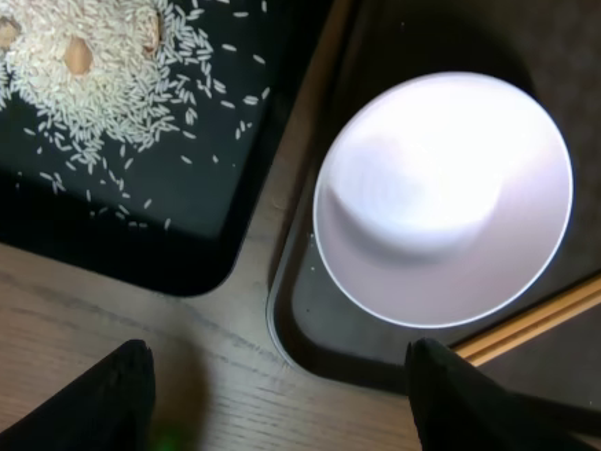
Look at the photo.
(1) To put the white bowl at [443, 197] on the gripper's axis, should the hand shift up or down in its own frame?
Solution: down
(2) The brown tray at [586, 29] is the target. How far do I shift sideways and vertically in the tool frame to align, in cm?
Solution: right: 16.1cm / up: 5.3cm
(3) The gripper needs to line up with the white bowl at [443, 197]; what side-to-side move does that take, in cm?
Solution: right: 9.1cm
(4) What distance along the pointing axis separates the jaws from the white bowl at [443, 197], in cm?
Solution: approximately 14.9cm
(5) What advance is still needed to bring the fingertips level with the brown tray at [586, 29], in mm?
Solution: approximately 175mm
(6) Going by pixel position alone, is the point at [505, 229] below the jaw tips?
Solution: no
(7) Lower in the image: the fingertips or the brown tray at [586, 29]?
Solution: the fingertips
